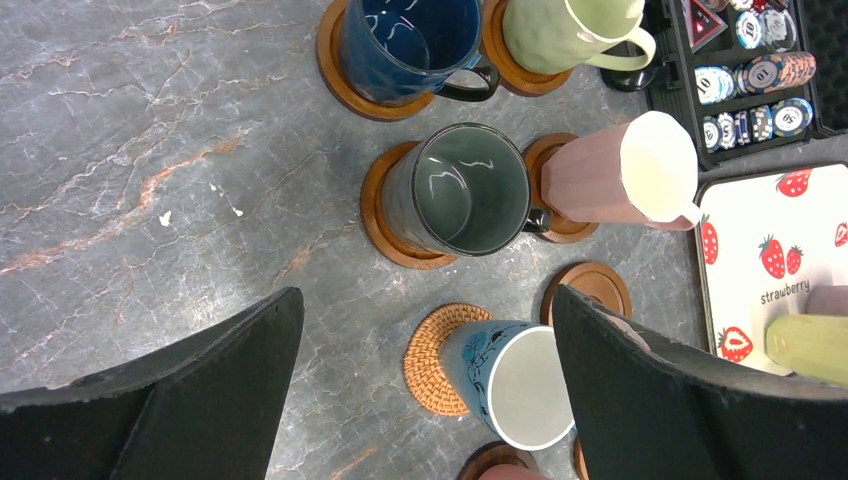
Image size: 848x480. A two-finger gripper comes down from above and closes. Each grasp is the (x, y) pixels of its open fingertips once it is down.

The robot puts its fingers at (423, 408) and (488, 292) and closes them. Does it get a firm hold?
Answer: No

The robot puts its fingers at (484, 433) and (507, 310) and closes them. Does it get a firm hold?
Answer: Yes

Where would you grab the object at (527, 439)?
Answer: [[473, 428], [524, 315]]

